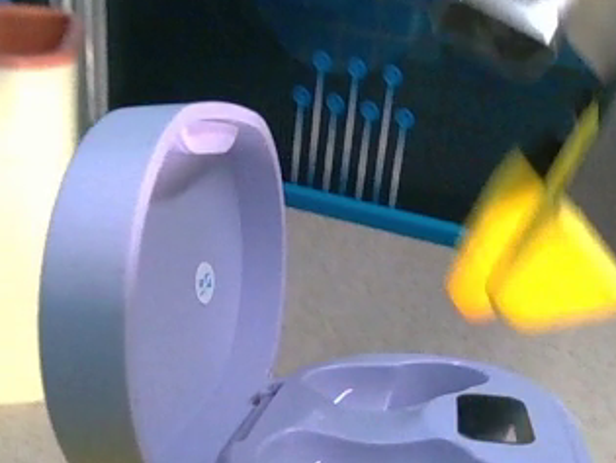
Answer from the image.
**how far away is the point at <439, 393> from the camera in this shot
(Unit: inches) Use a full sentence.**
From the viewpoint of this photo, the point at <439, 393> is 3.7 in away.

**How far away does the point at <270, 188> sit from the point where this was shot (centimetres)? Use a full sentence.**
In camera coordinates, the point at <270, 188> has a depth of 10.5 cm.

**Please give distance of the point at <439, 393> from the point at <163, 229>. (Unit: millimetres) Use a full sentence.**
The segment joining the point at <439, 393> and the point at <163, 229> has a length of 39 mm.

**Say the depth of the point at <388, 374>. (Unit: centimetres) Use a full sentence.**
The point at <388, 374> sits 9.3 cm from the camera.

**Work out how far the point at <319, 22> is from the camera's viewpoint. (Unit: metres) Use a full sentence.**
Seen from the camera, the point at <319, 22> lies at a depth of 0.751 m.

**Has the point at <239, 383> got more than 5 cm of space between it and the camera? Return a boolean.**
True

